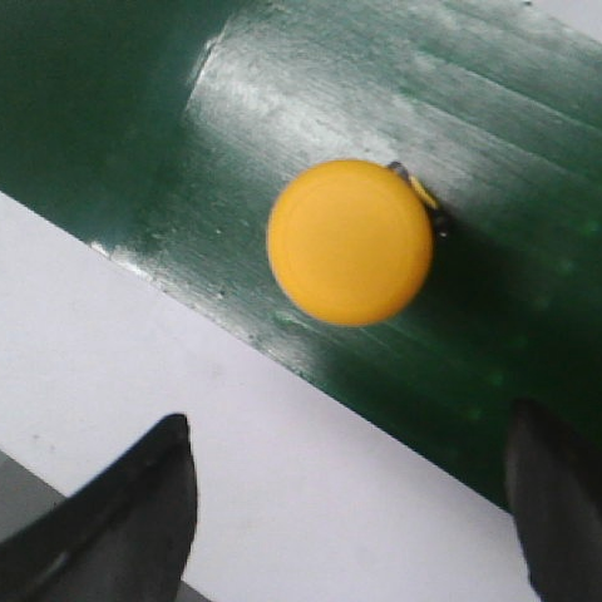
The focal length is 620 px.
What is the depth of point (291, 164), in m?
0.217
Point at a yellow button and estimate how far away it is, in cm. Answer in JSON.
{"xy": [349, 235], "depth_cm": 13.9}
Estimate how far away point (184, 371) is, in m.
0.308
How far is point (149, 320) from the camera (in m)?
0.309
